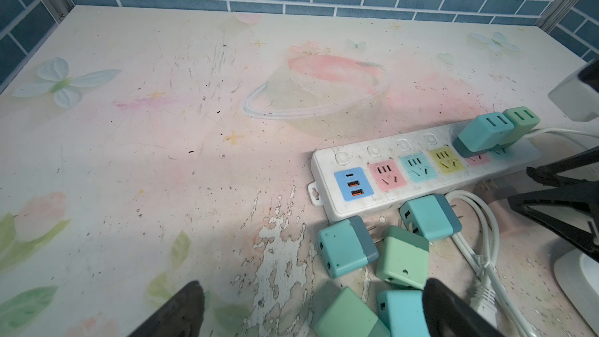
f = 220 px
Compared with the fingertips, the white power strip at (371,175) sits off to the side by 71 millimeters right.
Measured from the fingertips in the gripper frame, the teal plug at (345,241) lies 34 millimeters right, 71 millimeters down and 94 millimeters forward.
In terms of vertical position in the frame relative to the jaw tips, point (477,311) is further down.
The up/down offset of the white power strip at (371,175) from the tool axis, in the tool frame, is 40 millimeters down.
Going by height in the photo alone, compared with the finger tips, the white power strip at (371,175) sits higher.
